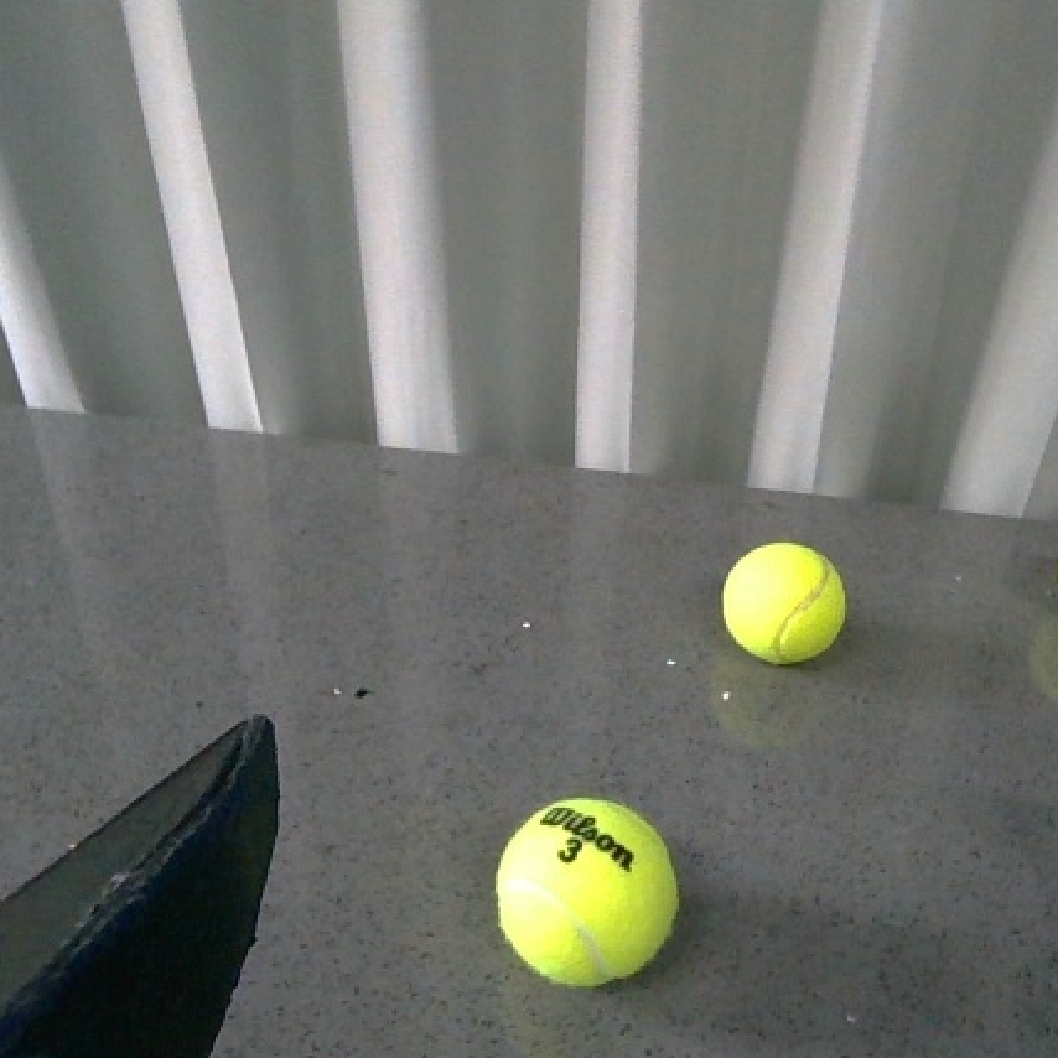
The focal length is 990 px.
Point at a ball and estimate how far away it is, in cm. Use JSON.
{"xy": [588, 885], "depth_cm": 35.1}
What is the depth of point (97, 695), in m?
0.511
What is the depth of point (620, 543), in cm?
66.6
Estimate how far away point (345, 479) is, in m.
0.728
